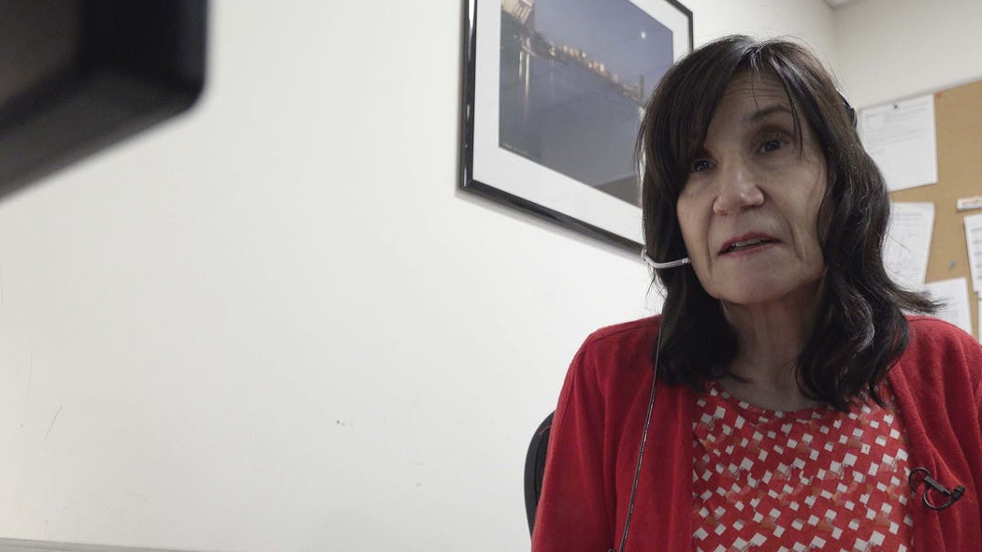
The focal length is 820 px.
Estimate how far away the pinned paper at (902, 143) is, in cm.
282.6
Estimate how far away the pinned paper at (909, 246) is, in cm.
273.6
